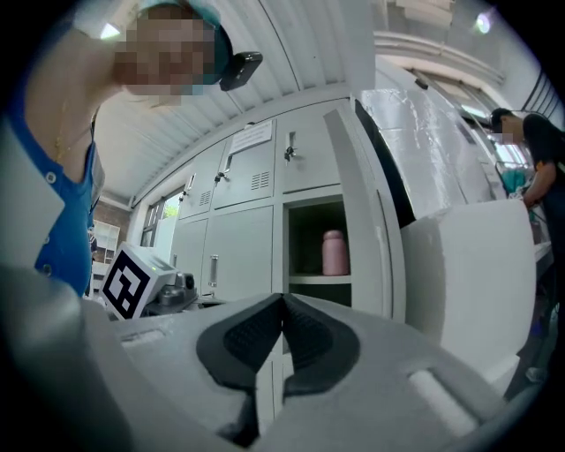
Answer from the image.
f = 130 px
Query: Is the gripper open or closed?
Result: Closed, with the tips together.
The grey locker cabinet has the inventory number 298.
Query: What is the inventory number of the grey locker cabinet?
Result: 298
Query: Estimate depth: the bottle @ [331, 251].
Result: Somewhere near 379 mm.
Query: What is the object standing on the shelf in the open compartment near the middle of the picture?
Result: It is a pink bottle.
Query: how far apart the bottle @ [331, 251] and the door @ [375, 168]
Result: They're about 269 mm apart.
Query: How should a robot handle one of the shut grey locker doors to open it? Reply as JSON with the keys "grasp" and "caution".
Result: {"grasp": "hold the handle and pull gently", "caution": "check that it is unlocked and do not force it"}
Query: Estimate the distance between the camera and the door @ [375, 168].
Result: That's 308 mm.
